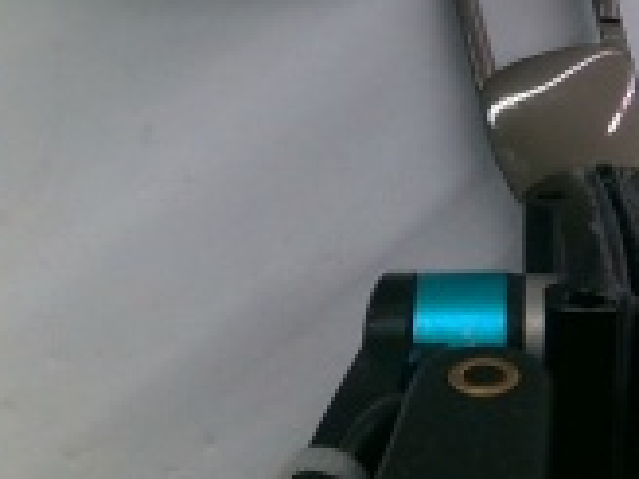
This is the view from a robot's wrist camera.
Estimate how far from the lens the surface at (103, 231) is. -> 12.6 centimeters
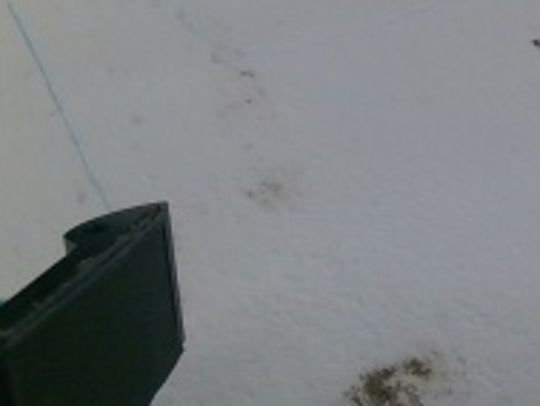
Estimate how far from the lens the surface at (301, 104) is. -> 21.6 centimeters
